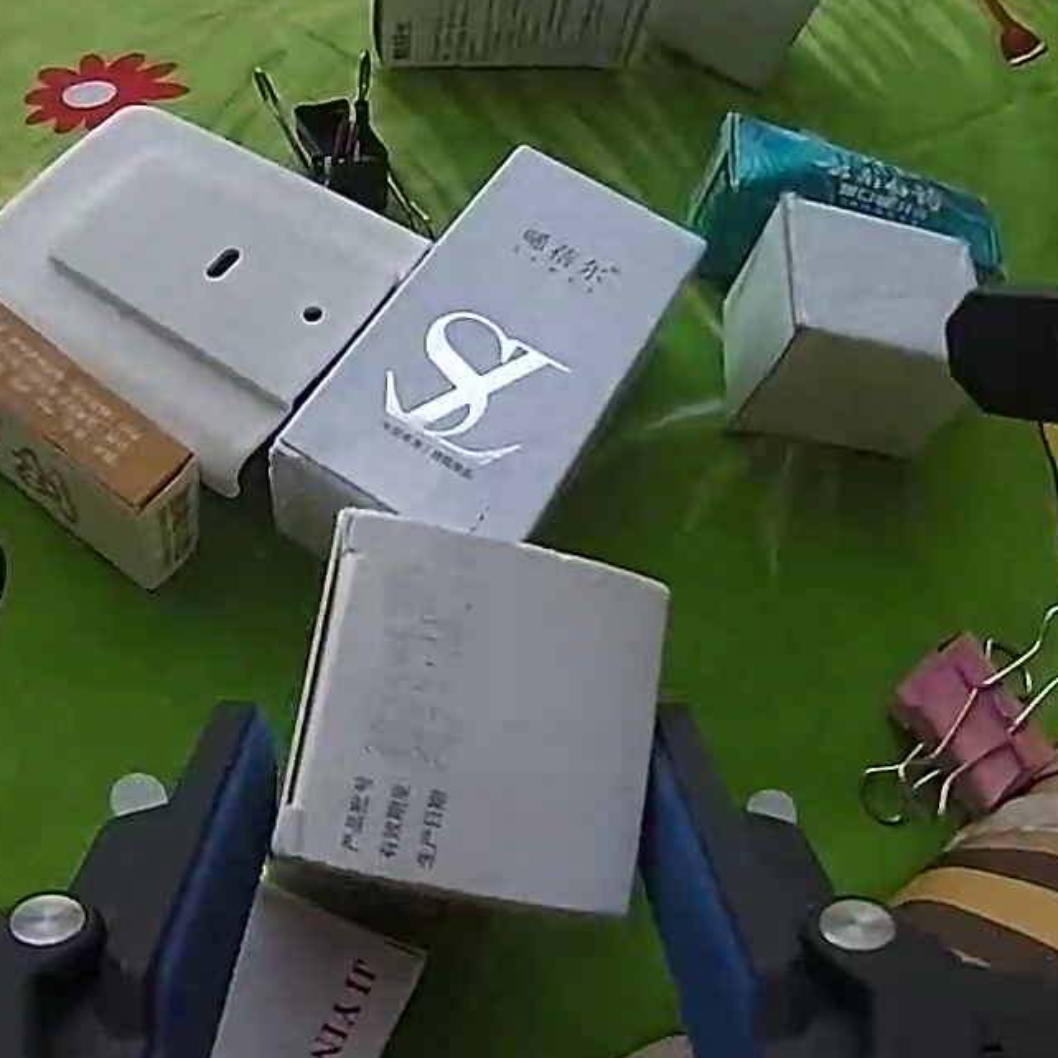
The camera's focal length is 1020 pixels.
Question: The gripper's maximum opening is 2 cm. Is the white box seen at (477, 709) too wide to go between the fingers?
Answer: yes

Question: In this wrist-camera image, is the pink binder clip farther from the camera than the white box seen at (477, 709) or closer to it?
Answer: farther

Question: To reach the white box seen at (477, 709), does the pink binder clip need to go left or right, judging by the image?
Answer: left

